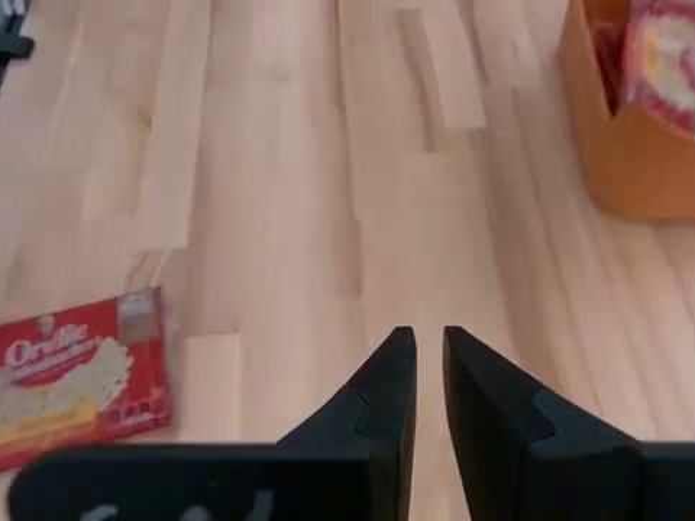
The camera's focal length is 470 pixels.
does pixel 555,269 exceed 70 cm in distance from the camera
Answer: Nope
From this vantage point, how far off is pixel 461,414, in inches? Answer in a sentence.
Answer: The depth of pixel 461,414 is 3.5 in.
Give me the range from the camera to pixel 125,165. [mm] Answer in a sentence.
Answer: In camera coordinates, pixel 125,165 has a depth of 426 mm.
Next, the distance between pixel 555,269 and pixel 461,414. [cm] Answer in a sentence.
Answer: The real-world distance between pixel 555,269 and pixel 461,414 is approximately 31.1 cm.
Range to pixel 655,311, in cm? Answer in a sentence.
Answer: Pixel 655,311 lies at roughly 34.2 cm from the camera.
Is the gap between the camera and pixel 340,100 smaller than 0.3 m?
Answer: Nope
